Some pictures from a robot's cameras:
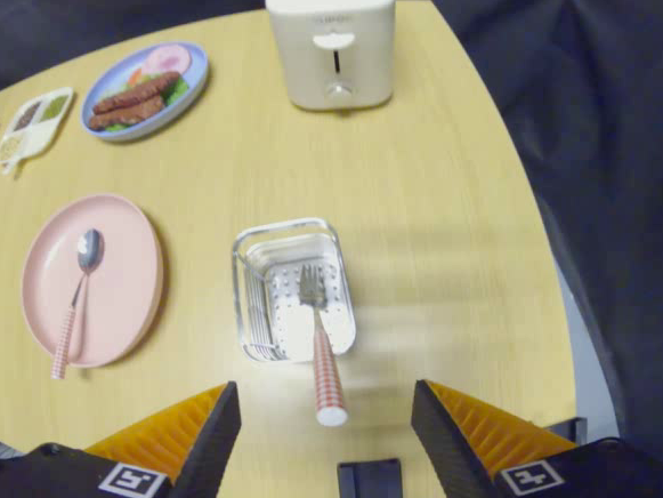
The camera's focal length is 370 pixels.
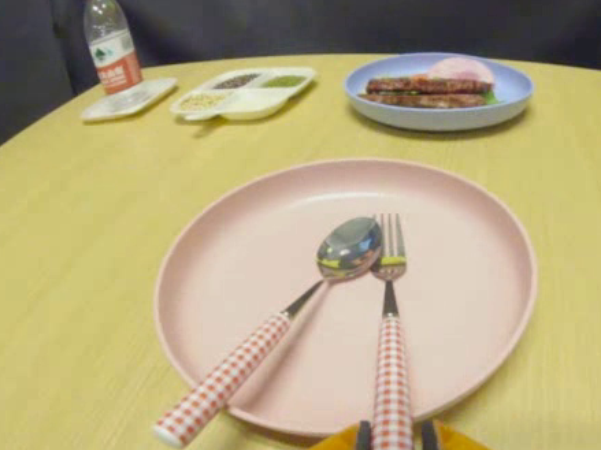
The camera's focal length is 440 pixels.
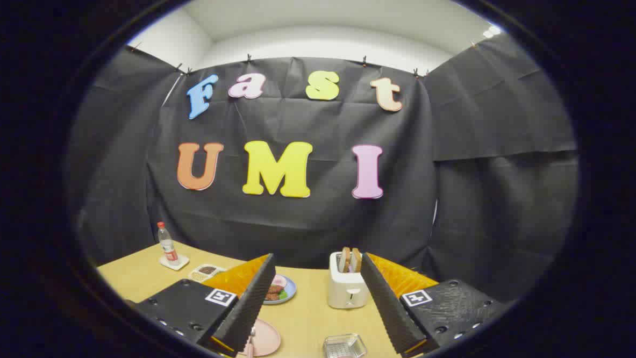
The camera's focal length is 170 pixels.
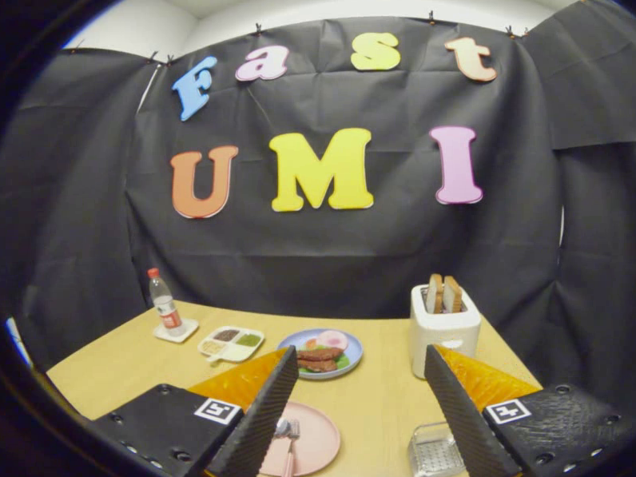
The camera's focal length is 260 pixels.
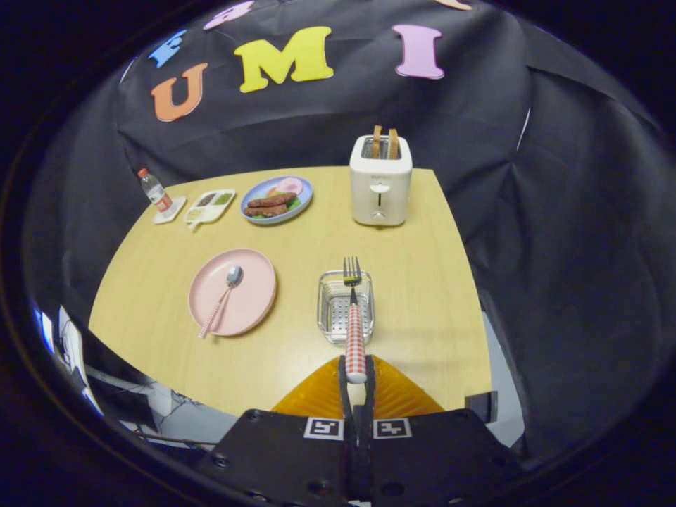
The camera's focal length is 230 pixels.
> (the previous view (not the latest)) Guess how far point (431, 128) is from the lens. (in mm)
723 mm
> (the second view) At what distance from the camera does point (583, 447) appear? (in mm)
128 mm
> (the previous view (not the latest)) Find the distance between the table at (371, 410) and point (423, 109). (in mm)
971 mm
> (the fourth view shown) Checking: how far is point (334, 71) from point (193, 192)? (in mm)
731 mm
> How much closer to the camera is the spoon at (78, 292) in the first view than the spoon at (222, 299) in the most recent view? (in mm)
74 mm
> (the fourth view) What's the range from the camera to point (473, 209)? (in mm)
728 mm
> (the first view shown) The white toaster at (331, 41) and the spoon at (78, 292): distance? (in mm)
388 mm
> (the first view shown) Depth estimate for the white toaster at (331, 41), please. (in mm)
281 mm
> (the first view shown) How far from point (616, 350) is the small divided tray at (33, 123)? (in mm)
1416 mm
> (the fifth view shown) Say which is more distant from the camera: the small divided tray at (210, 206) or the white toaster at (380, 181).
The small divided tray
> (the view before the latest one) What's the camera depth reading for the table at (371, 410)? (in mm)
346 mm
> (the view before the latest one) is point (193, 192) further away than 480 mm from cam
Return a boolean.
True
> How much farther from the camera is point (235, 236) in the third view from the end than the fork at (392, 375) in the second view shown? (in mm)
598 mm
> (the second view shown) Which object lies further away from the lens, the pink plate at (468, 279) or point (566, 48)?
Point (566, 48)
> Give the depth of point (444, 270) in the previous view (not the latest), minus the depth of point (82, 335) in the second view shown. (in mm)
527 mm
